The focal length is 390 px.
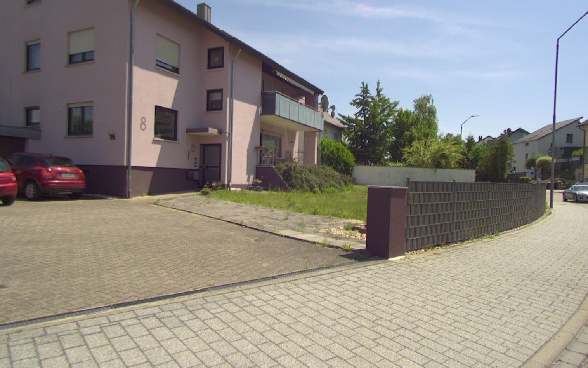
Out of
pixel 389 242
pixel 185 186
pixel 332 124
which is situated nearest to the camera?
pixel 389 242

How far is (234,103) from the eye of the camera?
18.0 meters

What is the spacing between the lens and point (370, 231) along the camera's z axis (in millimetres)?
6680

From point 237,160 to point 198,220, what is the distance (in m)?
9.08

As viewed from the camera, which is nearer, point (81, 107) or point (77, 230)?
point (77, 230)

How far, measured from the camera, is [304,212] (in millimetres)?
11949

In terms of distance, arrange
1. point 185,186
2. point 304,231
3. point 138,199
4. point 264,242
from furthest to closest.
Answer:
1. point 185,186
2. point 138,199
3. point 304,231
4. point 264,242

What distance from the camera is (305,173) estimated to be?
790 inches

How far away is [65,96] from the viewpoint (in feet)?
51.7

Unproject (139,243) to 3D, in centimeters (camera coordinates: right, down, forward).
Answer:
(-269, 100, 665)

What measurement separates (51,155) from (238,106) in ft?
26.9

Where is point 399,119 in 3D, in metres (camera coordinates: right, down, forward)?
(10.54, -6.19, 39.06)

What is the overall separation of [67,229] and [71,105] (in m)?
10.3

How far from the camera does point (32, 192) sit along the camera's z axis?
40.4 feet

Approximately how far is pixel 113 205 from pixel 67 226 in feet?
13.7

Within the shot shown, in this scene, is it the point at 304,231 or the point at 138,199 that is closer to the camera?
the point at 304,231

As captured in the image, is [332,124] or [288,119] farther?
[332,124]

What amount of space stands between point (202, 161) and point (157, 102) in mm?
3581

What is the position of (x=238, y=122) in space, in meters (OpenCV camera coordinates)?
(-2.68, -2.81, 18.39)

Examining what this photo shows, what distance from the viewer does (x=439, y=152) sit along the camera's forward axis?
30725 millimetres

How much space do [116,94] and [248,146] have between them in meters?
6.72

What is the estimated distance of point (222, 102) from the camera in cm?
1766

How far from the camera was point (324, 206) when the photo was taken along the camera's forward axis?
12.4 meters
